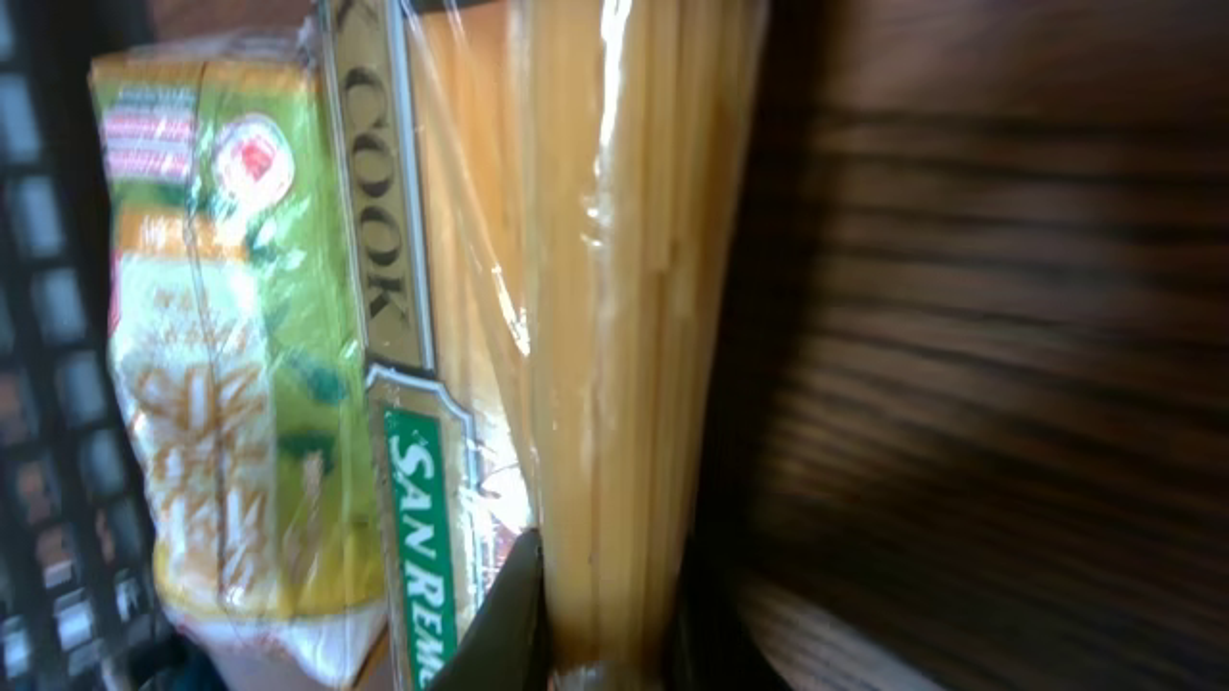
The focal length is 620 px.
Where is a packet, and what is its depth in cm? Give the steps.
Location: (237, 329)
Edges: (207, 39), (263, 652)
Apparent span = sqrt((263 - 207)^2 + (652 - 39)^2) = 616 px
Actual span: about 12.0 cm
Depth = focal length * actual span / apparent span = 620 * 12.0 / 616 = 12.1 cm
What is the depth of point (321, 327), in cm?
11.9
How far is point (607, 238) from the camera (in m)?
0.064
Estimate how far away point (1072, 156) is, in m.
0.062
